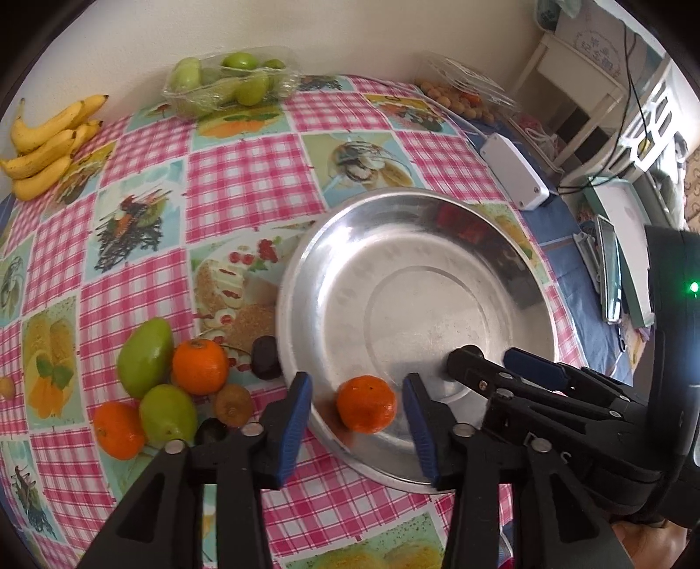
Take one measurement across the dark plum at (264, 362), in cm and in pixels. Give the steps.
Real size ≈ 2.8 cm
Opposite edges: (260, 336), (268, 380)
Apparent size = √((268 − 260)² + (380 − 336)²) = 45 px
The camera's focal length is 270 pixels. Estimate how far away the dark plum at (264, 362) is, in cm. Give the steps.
Distance = focal length × real size ÷ apparent size = 270 × 2.8 ÷ 45 = 16.8 cm
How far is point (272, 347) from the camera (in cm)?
16.0
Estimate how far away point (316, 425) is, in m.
0.14
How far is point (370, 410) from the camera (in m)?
0.15
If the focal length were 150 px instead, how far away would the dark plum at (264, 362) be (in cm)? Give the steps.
Distance = focal length × real size ÷ apparent size = 150 × 2.8 ÷ 45 = 9.3 cm
